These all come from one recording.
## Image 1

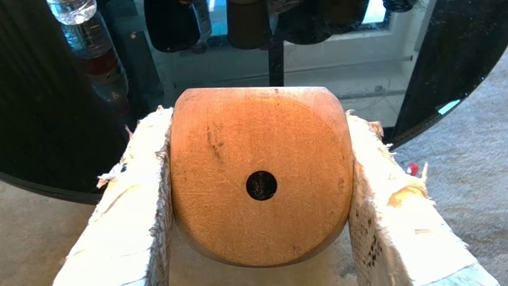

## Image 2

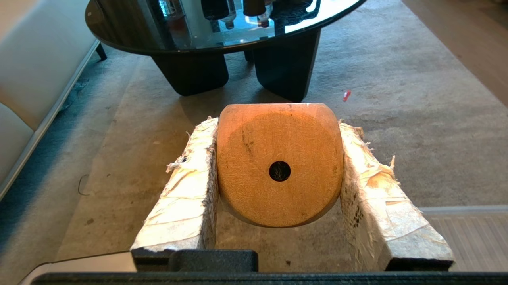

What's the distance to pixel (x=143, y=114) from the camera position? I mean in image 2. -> 44.4 inches
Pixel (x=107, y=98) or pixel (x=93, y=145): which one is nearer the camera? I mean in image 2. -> Pixel (x=93, y=145)
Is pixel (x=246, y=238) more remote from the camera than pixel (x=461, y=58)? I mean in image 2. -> No
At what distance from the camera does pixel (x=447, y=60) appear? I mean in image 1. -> 17.8 inches
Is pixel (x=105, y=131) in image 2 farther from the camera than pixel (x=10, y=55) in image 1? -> Yes
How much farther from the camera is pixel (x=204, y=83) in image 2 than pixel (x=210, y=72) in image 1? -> 26.2 inches
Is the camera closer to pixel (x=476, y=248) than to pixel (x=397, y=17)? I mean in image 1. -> No
